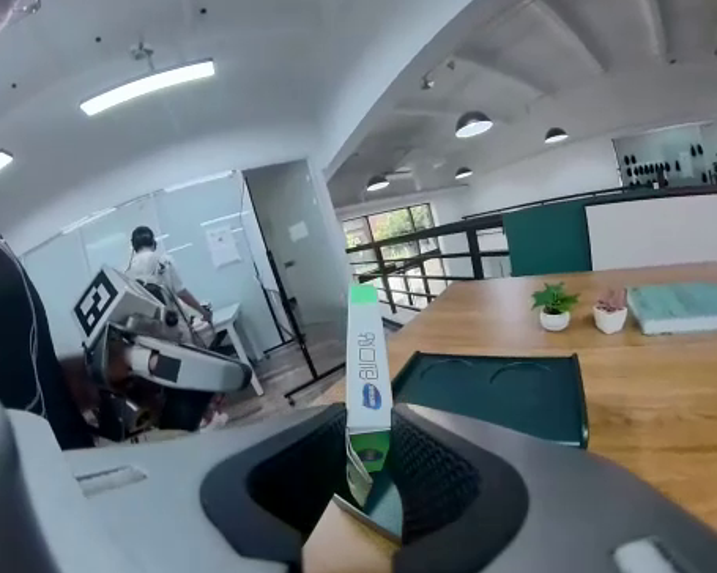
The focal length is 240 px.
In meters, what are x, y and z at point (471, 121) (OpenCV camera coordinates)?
(1.360, -2.031, 2.384)

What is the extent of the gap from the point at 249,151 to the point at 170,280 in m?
2.137

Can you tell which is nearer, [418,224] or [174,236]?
[174,236]

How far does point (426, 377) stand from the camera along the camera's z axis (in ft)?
1.057

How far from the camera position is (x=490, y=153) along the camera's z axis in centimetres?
473.4

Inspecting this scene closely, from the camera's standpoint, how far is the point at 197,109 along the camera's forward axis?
7.224 ft

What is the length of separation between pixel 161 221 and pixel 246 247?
3.659 feet

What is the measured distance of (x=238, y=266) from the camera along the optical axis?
2708 millimetres

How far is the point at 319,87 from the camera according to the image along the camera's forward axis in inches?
99.29

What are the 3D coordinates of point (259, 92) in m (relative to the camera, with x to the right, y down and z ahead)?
(-1.261, -2.405, 2.367)

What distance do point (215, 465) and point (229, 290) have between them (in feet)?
9.876

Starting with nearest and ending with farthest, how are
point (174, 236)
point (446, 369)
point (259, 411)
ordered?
point (446, 369)
point (259, 411)
point (174, 236)

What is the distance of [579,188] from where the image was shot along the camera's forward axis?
12.185ft

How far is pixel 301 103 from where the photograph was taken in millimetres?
2812

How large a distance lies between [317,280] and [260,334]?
1087 millimetres

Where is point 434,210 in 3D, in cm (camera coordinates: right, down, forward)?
(200.8, -206.0, 600.6)

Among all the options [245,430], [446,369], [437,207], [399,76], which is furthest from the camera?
[437,207]

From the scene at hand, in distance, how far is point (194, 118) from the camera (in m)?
2.301

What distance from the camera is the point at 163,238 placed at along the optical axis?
7.779 feet

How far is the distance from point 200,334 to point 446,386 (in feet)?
6.585

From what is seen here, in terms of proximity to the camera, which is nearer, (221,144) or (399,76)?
(399,76)

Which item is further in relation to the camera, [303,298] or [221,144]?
[303,298]

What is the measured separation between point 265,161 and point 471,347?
324.5 centimetres
